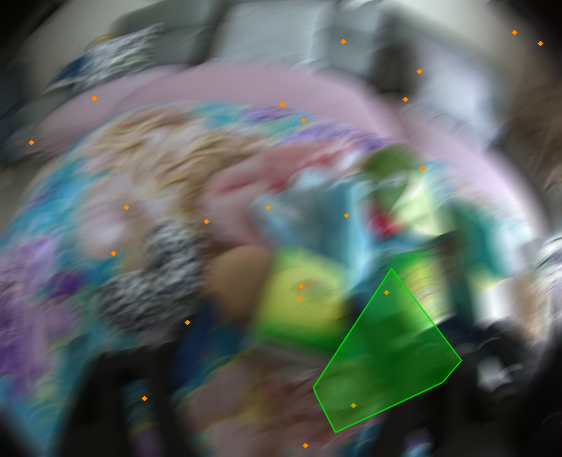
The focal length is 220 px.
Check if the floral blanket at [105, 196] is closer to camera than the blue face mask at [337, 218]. No.
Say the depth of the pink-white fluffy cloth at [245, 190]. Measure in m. Around 0.151 m.
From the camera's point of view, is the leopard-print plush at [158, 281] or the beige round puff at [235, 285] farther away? The beige round puff.
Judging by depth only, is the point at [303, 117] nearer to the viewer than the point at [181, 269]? No.
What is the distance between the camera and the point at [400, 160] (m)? Around 0.122 m.
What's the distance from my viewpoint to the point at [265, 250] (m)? Around 0.151 m.
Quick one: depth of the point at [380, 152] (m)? Around 0.131 m.
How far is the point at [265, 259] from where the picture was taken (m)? Around 0.146 m.
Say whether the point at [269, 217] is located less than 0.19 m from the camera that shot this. Yes.
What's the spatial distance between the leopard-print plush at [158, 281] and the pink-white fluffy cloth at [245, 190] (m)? Around 0.086 m.
